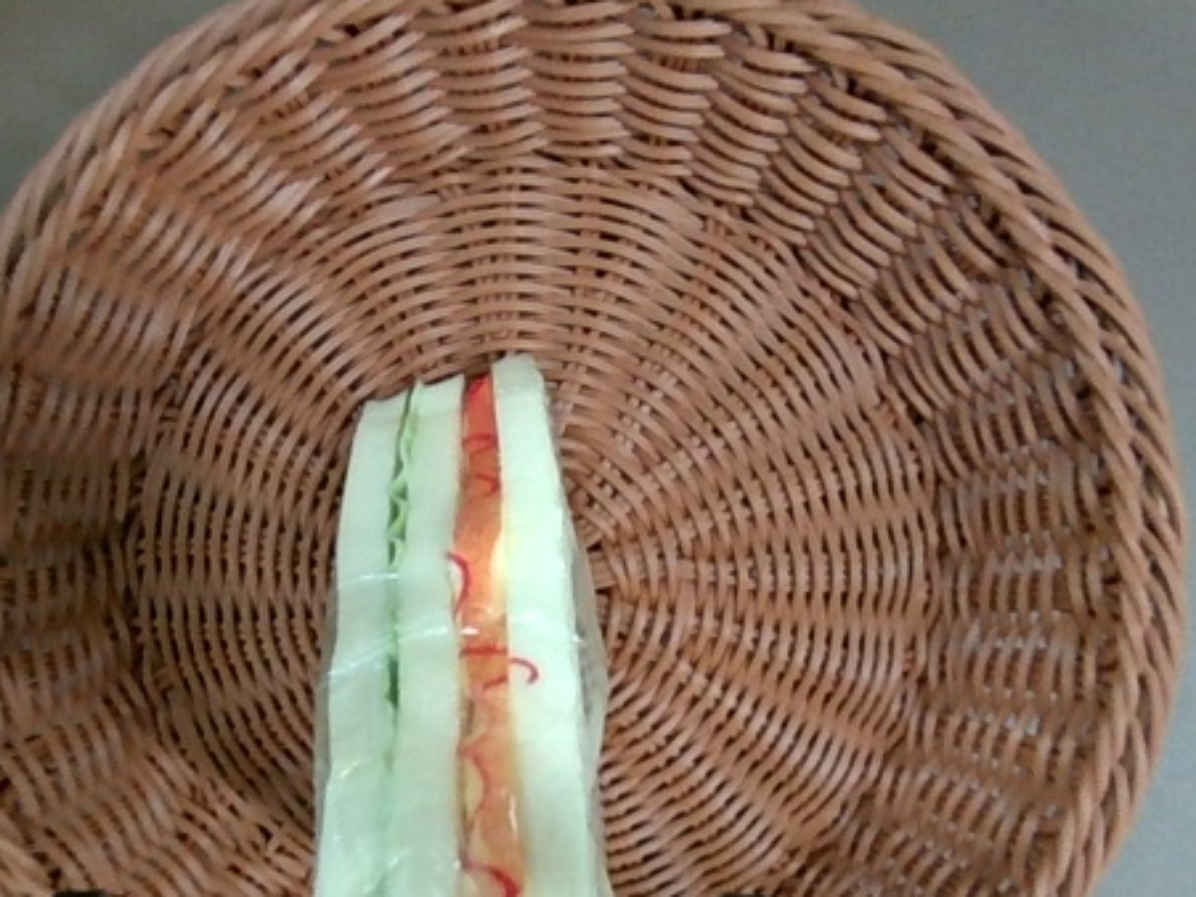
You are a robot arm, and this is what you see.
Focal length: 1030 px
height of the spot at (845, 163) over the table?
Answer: Approx. 0.041 m.
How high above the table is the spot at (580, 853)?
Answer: Approx. 0.113 m.
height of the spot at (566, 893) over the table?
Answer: Approx. 0.118 m.
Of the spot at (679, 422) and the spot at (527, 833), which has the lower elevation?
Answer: The spot at (679, 422).
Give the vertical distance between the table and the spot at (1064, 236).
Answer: Approx. 0.058 m.
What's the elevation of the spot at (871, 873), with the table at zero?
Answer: Approx. 0.029 m.
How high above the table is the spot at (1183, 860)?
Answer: Approx. 0.000 m.
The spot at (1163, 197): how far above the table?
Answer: Approx. 0.000 m.
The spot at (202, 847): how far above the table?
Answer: Approx. 0.020 m.
